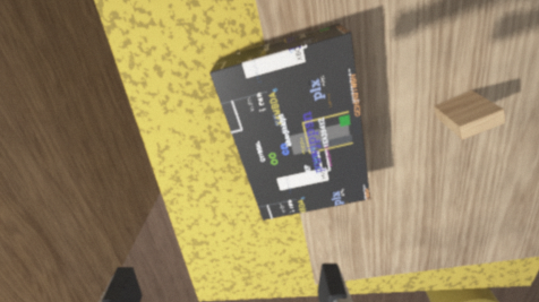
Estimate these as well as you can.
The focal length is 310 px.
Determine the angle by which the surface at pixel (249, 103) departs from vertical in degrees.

90

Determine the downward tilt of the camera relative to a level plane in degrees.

62

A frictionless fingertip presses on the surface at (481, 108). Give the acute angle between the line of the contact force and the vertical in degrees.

90

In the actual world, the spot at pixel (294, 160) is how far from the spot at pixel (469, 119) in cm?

15.9

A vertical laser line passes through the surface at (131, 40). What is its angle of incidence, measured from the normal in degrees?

0

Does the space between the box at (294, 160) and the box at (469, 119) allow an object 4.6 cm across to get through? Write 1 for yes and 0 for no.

1

